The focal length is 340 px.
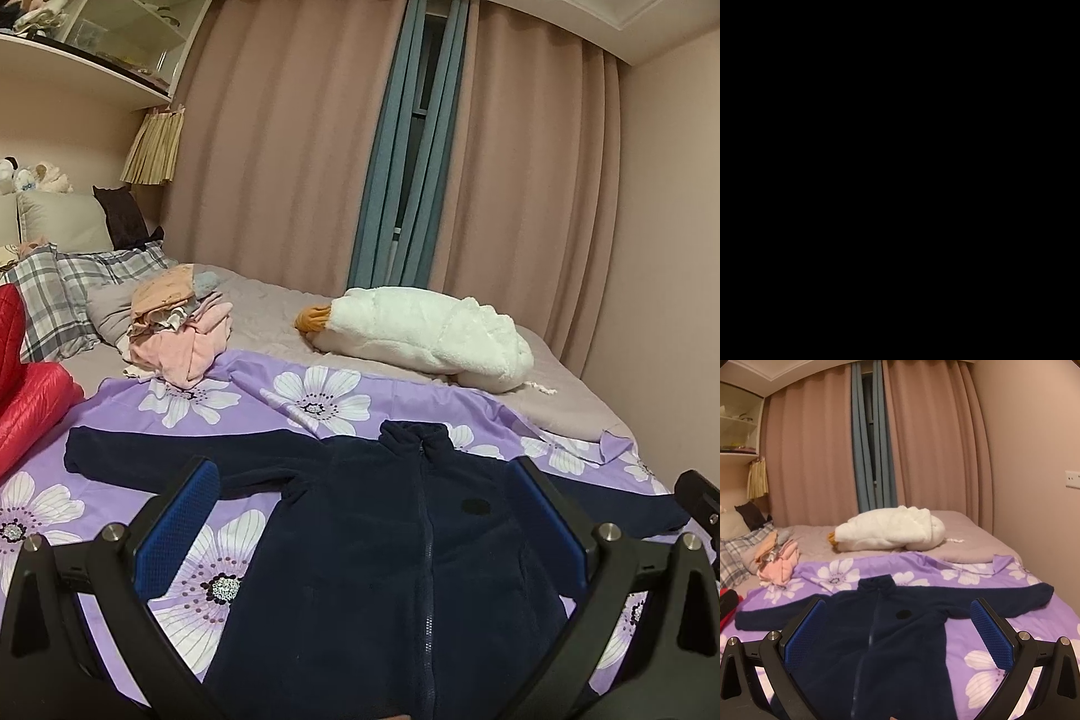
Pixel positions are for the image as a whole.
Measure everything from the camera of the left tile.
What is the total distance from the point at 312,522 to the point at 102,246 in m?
1.301

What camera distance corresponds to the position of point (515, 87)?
1108 mm

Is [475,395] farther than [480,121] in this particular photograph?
No

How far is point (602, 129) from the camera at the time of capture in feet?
3.596

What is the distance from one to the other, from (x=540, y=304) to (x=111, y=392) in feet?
5.381

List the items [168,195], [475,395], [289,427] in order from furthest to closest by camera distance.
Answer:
[168,195] > [475,395] > [289,427]

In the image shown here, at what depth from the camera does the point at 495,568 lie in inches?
13.62

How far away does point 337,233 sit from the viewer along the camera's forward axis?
1.425 metres

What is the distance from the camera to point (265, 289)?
1378 millimetres

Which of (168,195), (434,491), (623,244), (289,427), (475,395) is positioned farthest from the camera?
(168,195)

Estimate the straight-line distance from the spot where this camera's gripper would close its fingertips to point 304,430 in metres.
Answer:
0.521

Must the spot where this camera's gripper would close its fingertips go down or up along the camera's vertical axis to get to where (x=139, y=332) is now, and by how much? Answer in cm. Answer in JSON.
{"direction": "up", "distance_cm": 10.1}

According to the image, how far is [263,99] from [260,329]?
121.5cm

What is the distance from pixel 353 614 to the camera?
10.90 inches

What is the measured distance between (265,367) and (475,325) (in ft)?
1.678

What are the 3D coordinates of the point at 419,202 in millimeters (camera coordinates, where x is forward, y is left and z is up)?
(1332, -254, 671)

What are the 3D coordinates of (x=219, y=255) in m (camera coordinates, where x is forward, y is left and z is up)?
(1.491, 0.677, 0.504)

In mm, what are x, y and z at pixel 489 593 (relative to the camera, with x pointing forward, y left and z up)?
(309, -150, -272)

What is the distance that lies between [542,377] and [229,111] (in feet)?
5.846

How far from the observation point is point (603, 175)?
1204mm

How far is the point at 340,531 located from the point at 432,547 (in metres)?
0.123

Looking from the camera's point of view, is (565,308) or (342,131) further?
(565,308)

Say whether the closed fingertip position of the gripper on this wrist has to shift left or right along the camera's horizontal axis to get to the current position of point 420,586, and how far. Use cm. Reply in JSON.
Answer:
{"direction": "right", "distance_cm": 6.6}

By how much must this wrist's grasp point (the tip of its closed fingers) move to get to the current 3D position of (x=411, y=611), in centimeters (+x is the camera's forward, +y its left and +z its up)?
(15.4, -5.0, -22.7)

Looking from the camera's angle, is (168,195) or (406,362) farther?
(168,195)

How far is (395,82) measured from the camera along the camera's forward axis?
117.1 cm

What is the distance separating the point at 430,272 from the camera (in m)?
1.425
